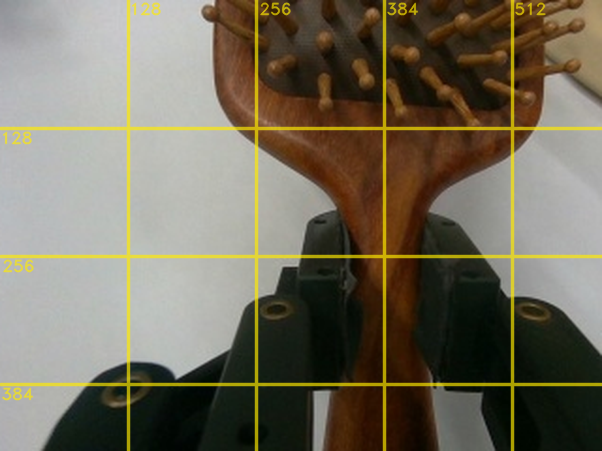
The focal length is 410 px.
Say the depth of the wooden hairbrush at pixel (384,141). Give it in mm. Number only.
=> 85
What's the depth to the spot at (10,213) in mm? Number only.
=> 202
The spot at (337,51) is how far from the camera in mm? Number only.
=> 87
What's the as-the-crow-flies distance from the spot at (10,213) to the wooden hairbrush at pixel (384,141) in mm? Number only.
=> 192
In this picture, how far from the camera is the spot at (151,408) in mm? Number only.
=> 55
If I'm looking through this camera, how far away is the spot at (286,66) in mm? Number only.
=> 85
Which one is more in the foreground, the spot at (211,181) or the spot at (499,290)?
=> spot at (499,290)
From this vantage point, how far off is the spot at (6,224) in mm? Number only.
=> 199
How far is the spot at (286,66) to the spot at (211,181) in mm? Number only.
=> 122
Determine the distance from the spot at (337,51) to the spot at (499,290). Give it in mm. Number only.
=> 59
